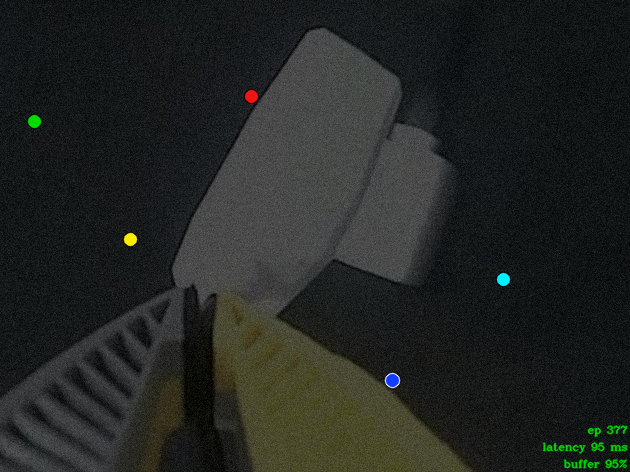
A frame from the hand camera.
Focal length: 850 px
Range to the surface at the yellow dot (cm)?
41.8 cm
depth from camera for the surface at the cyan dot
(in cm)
32.3 cm
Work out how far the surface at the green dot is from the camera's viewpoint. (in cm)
46.0 cm
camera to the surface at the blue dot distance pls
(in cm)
34.3 cm
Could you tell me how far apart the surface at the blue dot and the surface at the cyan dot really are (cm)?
6.0 cm
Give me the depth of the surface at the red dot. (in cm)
38.5 cm
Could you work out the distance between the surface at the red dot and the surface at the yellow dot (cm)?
9.6 cm
